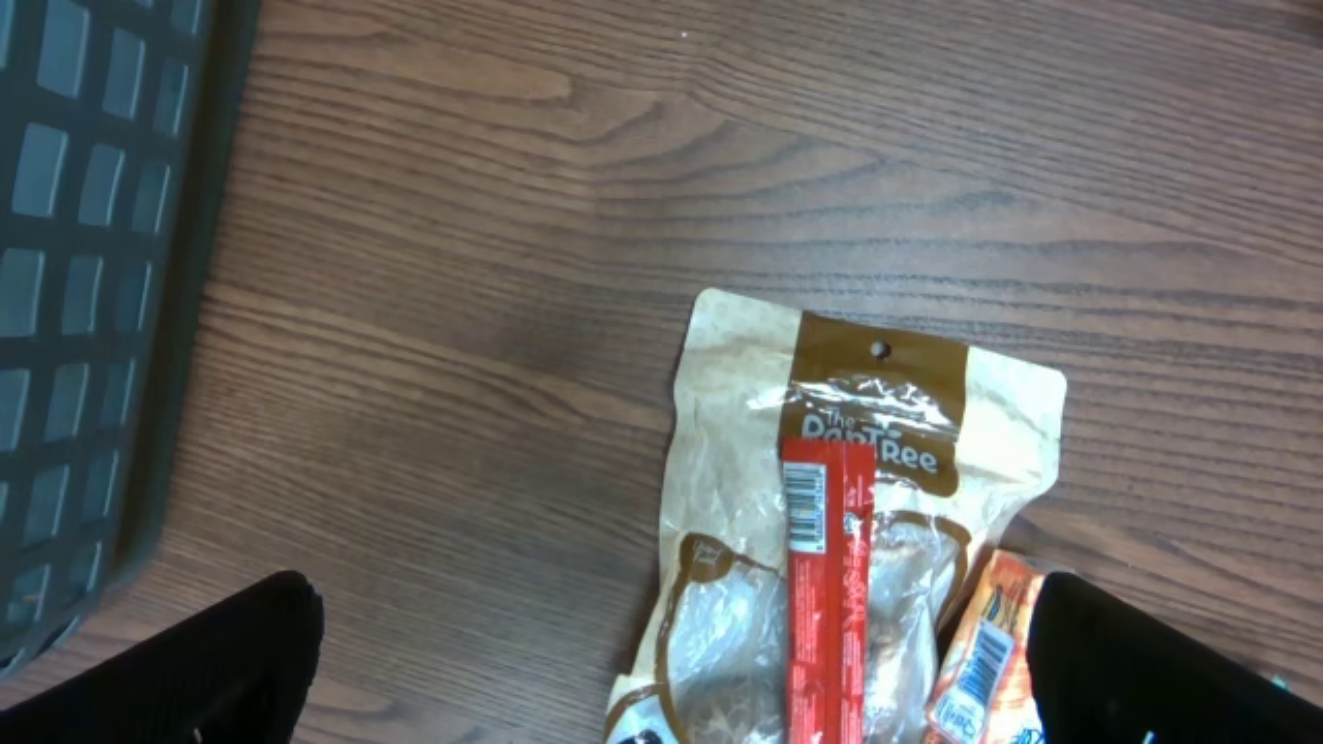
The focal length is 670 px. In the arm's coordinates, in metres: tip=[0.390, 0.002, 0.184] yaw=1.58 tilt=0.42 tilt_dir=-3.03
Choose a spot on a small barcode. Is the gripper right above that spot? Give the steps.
Small barcode: pixel (807, 476)
Spot straight below the gripper: (681, 438)
Gap right in the image ≈ 0.047 m
Gap up in the image ≈ -0.010 m
Image right, in the arm's axes = (cos(yaw), sin(yaw)) = (cos(1.58), sin(1.58)) = (-0.009, 1.000)
Image up, in the arm's axes = (-sin(yaw), cos(yaw)) = (-1.000, -0.009)
Move = gap right × image right + gap up × image up = 0.047 × (-0.009, 1.000) + (-0.010) × (-1.000, -0.009) = (0.010, 0.047) m
Target = tip + move = (0.390, 0.002) + (0.010, 0.047) = (0.400, 0.049) m
Length of the move = √(0.010² + 0.047²) = 0.048 m
Lined up (within 0.02 m)? 0.048 ≥ 0.02, so no
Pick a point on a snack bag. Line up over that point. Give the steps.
Snack bag: pixel (788, 375)
Spot straight below the gripper: (681, 438)
Gap right in the image ≈ 0.042 m
Gap up in the image ≈ 0.027 m
Image right, in the arm's axes = (cos(yaw), sin(yaw)) = (cos(1.58), sin(1.58)) = (-0.009, 1.000)
Image up, in the arm's axes = (-sin(yaw), cos(yaw)) = (-1.000, -0.009)
Move = gap right × image right + gap up × image up = 0.042 × (-0.009, 1.000) + 0.027 × (-1.000, -0.009) = (-0.027, 0.042) m
Target = tip + move = (0.390, 0.002) + (-0.027, 0.042) = (0.363, 0.044) m
Length of the move = √((-0.027)² + 0.042²) = 0.050 m
Lined up before moving (within 0.02 m)? 0.050 ≥ 0.02, so no
